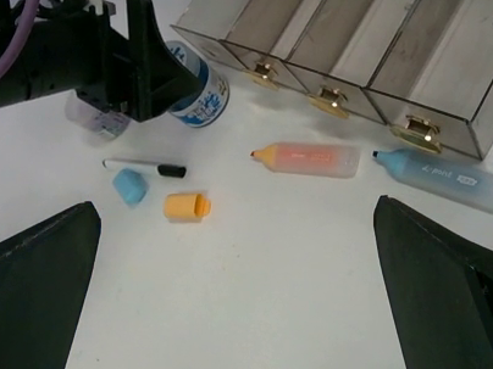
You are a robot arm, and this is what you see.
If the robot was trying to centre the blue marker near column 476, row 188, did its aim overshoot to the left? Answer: yes
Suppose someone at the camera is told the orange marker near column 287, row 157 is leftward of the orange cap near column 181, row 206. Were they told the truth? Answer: no
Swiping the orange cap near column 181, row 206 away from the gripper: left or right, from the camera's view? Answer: left
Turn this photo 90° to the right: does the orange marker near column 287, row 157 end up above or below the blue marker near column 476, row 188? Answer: above
